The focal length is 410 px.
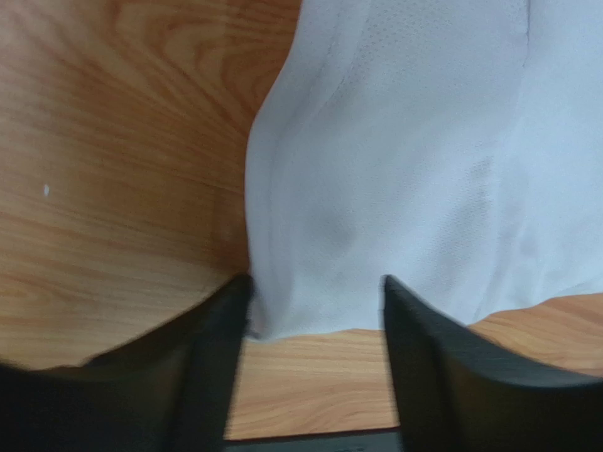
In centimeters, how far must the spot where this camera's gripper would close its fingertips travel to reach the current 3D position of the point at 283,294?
1.3

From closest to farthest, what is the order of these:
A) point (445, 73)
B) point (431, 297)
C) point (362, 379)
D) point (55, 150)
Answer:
point (55, 150), point (445, 73), point (431, 297), point (362, 379)

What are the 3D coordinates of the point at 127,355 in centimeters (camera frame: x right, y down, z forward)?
(-3.2, 2.4, 7.6)

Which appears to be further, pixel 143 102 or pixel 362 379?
pixel 362 379

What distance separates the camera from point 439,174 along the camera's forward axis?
14.7cm

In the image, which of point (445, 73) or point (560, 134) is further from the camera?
point (560, 134)

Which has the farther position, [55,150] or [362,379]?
[362,379]

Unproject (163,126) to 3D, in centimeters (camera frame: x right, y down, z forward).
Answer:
(-3.7, -2.7, 11.1)

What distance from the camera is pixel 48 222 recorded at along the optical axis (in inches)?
4.50

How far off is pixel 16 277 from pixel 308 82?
0.332 feet

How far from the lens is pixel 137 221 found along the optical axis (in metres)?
0.124

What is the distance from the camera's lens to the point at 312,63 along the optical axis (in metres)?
0.113

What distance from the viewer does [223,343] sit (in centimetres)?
11.1

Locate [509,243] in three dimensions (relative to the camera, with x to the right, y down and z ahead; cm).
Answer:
(9.9, 0.8, 18.9)

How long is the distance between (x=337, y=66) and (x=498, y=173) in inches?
3.36

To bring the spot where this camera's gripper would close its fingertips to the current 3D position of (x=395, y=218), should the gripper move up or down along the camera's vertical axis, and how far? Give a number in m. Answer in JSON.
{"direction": "up", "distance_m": 0.023}

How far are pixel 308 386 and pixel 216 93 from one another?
15.8 cm

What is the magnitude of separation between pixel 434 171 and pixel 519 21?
54mm

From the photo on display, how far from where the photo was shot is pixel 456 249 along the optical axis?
0.571 feet

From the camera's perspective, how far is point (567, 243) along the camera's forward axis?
8.17 inches

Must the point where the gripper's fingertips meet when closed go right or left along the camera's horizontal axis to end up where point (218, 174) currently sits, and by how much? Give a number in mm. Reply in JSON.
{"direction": "left", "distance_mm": 30}

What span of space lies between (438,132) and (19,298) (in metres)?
0.143

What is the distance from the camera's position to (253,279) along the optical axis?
14.9cm

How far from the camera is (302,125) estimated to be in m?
0.122

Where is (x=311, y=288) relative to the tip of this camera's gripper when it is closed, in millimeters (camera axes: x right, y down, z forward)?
(-1, 3, 6)

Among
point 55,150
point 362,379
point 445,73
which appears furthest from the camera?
point 362,379

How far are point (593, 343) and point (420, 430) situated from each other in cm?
34.7
